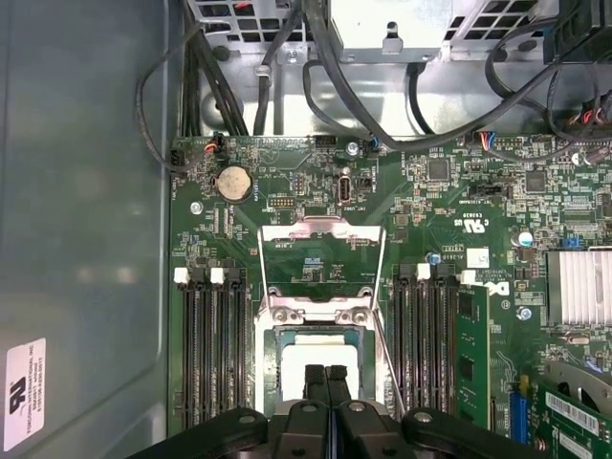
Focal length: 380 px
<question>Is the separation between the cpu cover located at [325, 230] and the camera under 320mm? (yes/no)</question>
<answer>yes</answer>
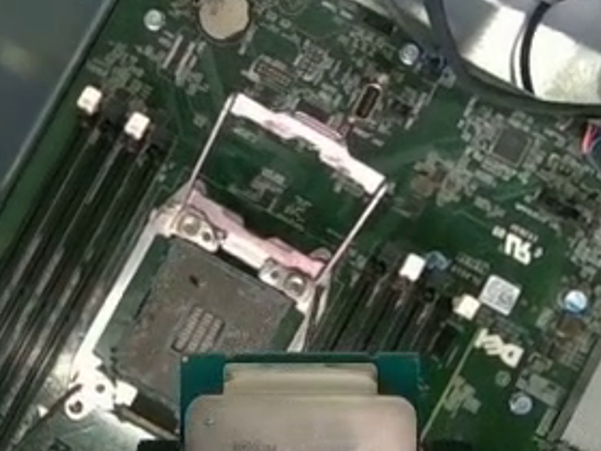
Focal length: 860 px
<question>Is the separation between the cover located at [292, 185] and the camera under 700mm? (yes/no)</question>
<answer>yes</answer>
